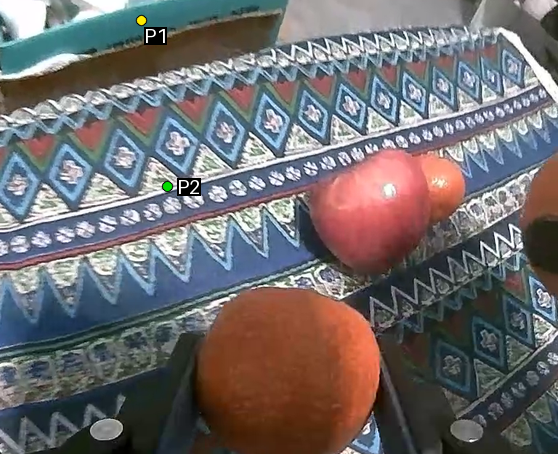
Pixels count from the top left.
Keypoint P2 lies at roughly 10.9 in from the camera.
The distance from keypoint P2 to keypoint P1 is 9.0 in.
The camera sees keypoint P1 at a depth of 15.7 in.
